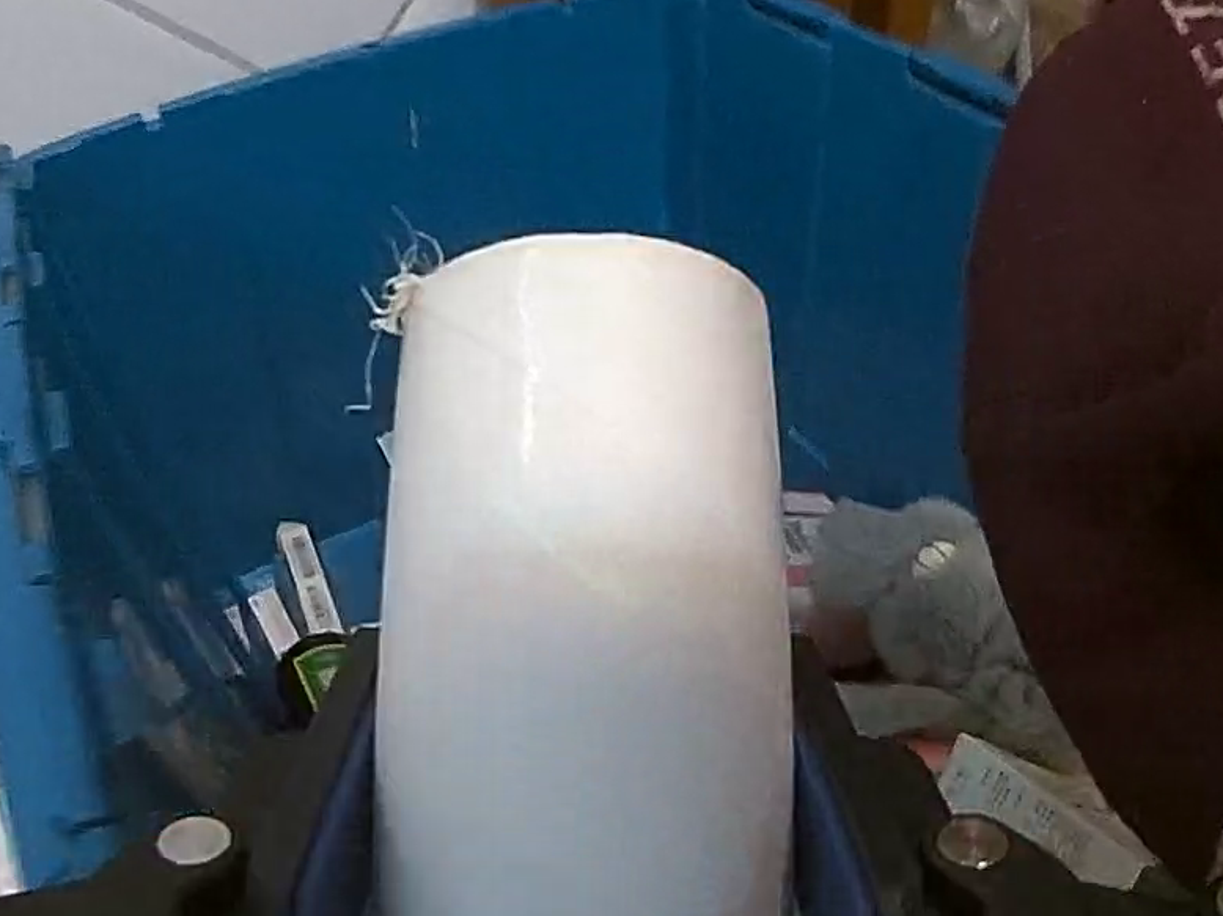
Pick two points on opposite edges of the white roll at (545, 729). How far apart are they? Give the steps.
Real size ≈ 4.3 cm
Endpoints: (376, 727), (789, 732)
Apparent size = sqrt((789 - 376)^2 + (732 - 727)^2) = 413 px
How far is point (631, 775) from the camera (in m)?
0.086
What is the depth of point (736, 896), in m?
0.085
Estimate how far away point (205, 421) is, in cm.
51.8
